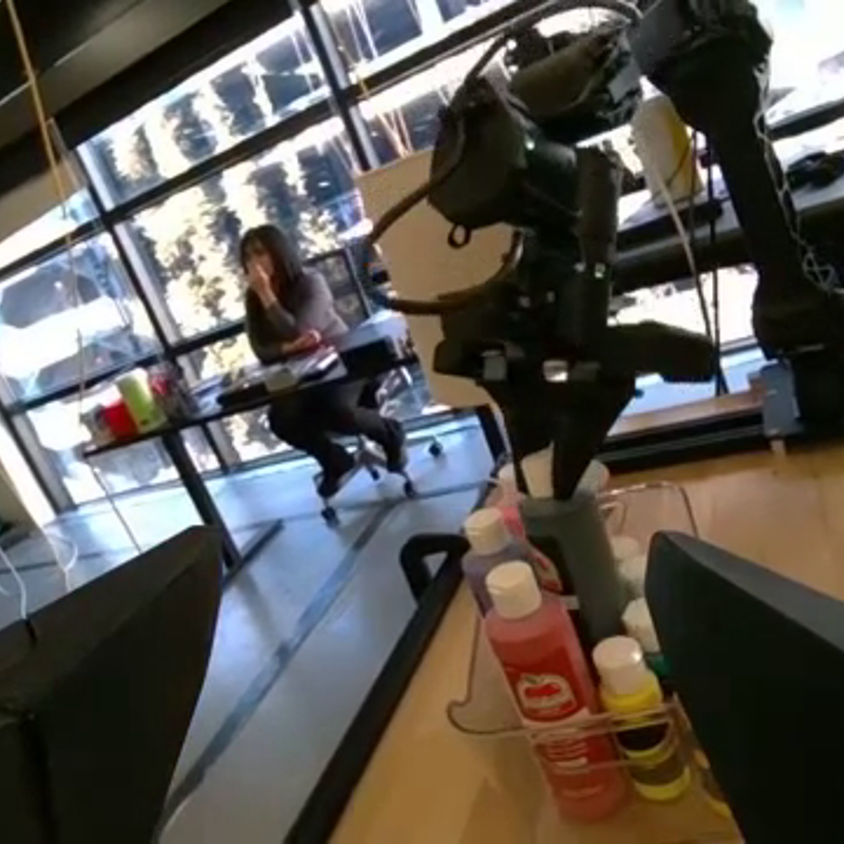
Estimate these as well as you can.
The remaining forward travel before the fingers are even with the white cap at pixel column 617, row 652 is 11in.
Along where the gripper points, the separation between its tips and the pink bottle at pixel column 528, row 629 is 11in.
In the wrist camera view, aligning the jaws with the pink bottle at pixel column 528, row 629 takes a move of 3in to the right and 8in down.
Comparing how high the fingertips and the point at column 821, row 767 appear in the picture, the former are higher.
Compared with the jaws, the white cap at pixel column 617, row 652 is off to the right.
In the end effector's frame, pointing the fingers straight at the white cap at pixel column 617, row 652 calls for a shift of 5in to the right and 9in down.
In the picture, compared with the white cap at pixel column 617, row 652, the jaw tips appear higher.
